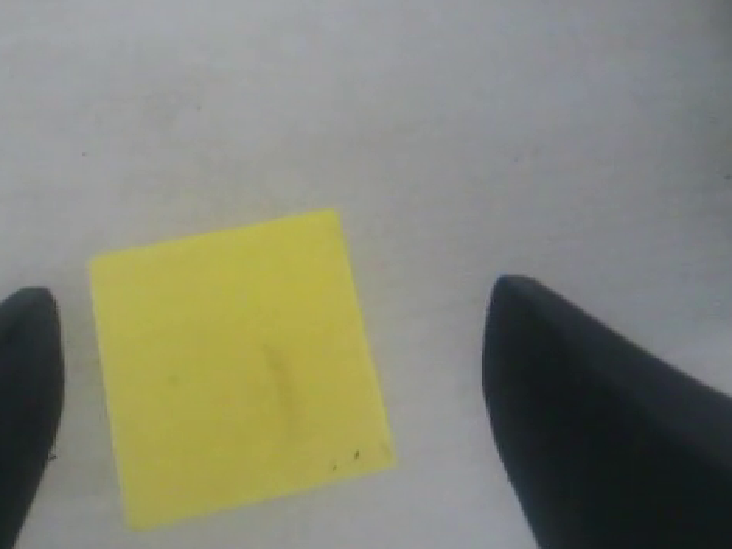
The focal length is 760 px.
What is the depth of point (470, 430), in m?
0.225
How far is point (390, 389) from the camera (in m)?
0.227
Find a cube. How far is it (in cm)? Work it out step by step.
Pixel: (240, 366)
Edge pixels: (206, 233), (263, 499)
Apparent size = sqrt((263 - 206)^2 + (499 - 233)^2) = 272 px
Real size: about 5.8 cm
Depth = focal length * real size / apparent size = 760 * 5.8 / 272 = 16.2 cm
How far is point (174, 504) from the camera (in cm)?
15.9
